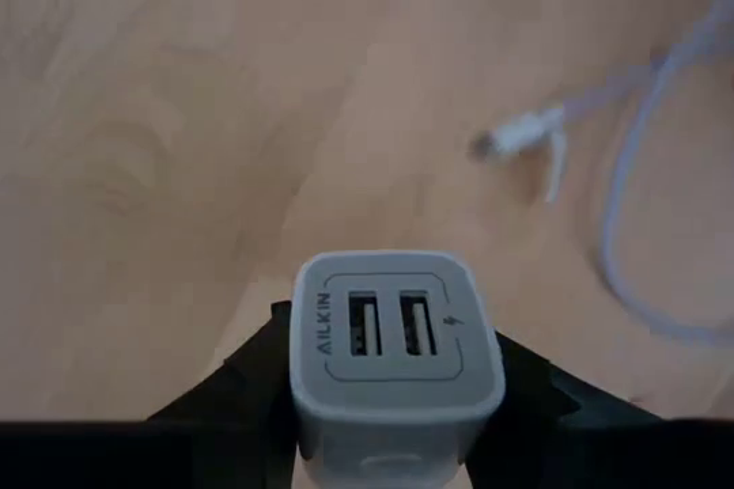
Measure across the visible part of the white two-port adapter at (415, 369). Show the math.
Actual size: about 3.4 cm
Edges: (290, 369), (502, 369)
Size in the image = 502 - 290 = 212 px
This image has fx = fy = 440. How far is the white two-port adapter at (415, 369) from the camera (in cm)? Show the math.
Depth = focal length * actual size / size in the image = 440 * 3.4 / 212 = 7.1 cm
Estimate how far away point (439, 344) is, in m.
0.080
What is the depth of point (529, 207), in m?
0.189
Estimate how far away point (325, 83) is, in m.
0.168
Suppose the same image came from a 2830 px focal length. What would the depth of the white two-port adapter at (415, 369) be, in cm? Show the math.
Depth = focal length * actual size / size in the image = 2830 * 3.4 / 212 = 45.4 cm
